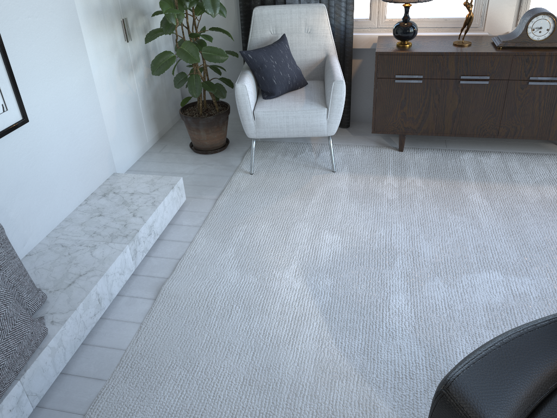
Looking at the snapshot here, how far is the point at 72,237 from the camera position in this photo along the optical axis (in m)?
2.03

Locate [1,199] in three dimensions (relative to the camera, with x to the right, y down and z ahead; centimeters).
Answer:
(-103, 4, 180)

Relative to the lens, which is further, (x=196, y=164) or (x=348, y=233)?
(x=196, y=164)

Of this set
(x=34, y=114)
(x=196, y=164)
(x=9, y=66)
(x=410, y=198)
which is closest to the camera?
(x=9, y=66)

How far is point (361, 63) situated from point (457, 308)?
1.89m

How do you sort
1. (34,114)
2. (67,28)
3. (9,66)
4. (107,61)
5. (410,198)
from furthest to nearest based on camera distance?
(107,61) → (410,198) → (67,28) → (34,114) → (9,66)

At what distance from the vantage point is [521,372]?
1.04 m

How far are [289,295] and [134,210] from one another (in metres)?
0.83

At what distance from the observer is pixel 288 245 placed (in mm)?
2155

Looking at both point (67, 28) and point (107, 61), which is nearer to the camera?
point (67, 28)

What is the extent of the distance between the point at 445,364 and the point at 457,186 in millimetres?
1203

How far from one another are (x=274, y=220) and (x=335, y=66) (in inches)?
38.0

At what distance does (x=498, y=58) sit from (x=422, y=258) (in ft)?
3.98

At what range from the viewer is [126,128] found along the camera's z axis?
2.83 m

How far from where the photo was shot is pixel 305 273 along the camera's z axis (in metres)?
1.98

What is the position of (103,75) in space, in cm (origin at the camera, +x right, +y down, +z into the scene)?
(-93, -61, 257)

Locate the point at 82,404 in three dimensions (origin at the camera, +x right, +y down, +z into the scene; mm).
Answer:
(-609, 670, 1502)

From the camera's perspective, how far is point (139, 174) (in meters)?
2.50

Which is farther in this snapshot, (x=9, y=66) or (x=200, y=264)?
(x=200, y=264)

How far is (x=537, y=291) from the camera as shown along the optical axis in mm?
1822

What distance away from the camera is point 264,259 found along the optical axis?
2.07 meters

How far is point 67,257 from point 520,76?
236 cm

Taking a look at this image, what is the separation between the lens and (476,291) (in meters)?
1.84
